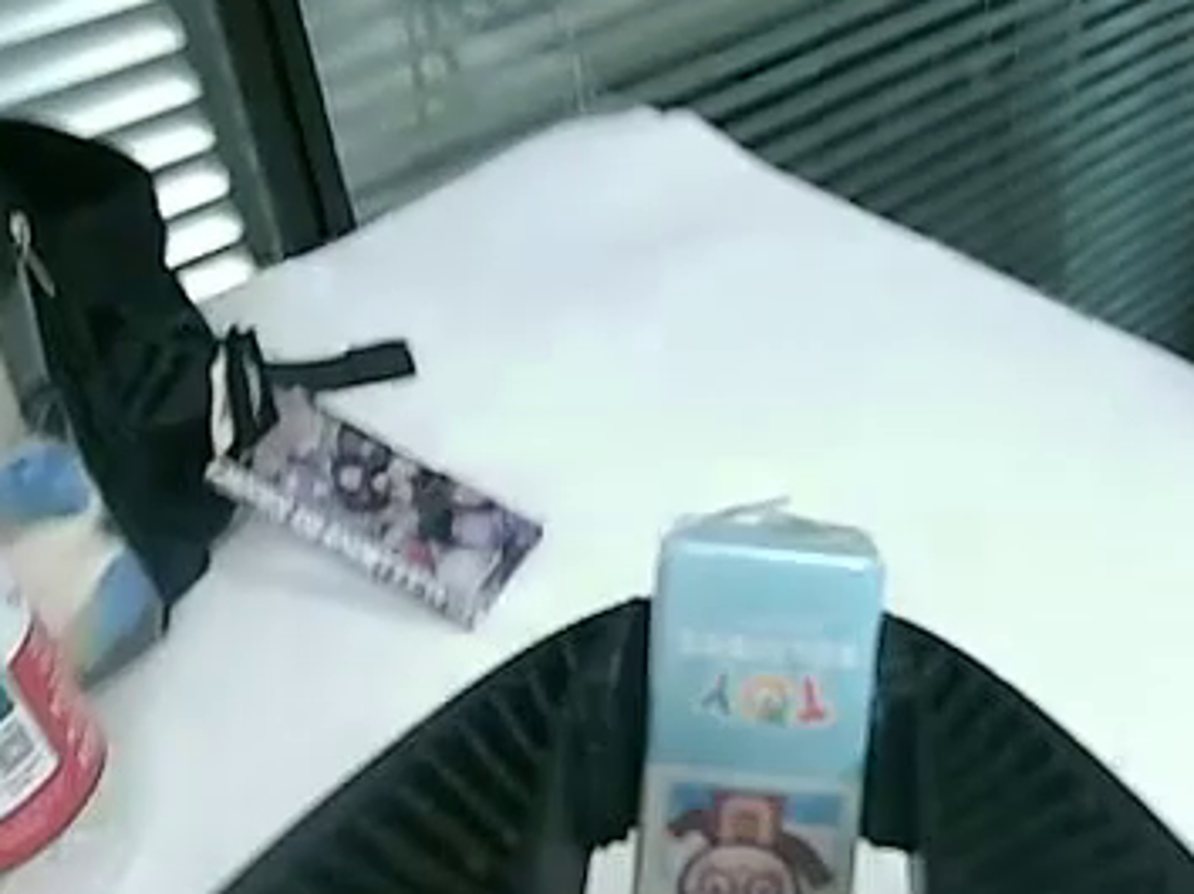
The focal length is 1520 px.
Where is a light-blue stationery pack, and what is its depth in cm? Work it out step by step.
Pixel: (767, 743)
Edges: (636, 853), (851, 870)
Apparent size = √((851 - 636)² + (870 - 853)²) = 216 px
Physical size ≈ 1.8 cm
Distance = focal length · physical size / apparent size = 1520 · 1.8 / 216 = 12.7 cm
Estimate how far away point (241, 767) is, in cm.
44.3
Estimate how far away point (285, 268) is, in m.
0.662
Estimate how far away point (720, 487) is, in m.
0.528
